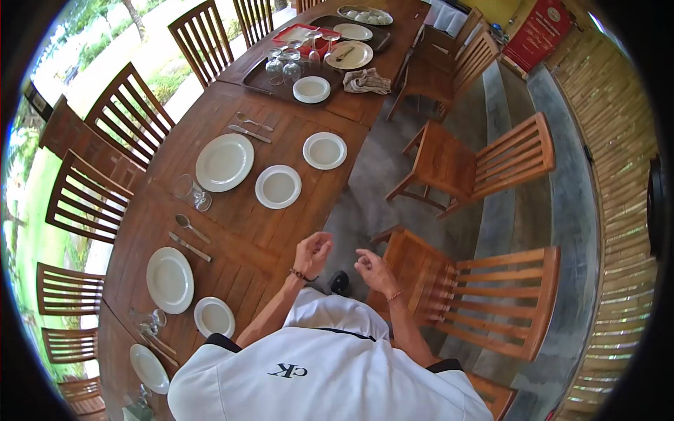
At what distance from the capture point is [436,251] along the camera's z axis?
37.72 inches

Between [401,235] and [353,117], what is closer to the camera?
[353,117]

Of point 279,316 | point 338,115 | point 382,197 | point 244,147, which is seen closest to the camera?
point 279,316

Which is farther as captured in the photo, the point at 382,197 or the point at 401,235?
the point at 382,197

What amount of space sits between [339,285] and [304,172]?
822 mm

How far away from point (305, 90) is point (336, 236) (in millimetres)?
889

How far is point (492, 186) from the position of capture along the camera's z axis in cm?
88.0

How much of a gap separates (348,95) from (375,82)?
12.8 cm

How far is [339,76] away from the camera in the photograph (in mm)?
819

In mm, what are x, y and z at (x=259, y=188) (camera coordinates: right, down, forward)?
(-236, -63, 661)

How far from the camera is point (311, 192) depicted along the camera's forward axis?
68.2cm

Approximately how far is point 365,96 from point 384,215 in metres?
0.863

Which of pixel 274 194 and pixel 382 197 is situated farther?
pixel 382 197

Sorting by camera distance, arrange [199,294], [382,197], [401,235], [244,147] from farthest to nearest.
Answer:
[382,197]
[401,235]
[244,147]
[199,294]

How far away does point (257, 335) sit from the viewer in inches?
14.55

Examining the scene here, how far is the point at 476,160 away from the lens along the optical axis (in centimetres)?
111.5

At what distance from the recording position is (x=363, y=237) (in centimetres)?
138.0

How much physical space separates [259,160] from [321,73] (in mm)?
491

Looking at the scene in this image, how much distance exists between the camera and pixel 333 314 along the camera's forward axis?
48.1 cm

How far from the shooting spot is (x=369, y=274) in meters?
0.500

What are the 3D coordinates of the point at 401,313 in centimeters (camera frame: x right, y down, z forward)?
(15.3, 24.1, 43.4)

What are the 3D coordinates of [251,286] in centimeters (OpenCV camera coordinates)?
(-24.7, 23.6, 58.4)

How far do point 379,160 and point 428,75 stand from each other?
0.811 metres
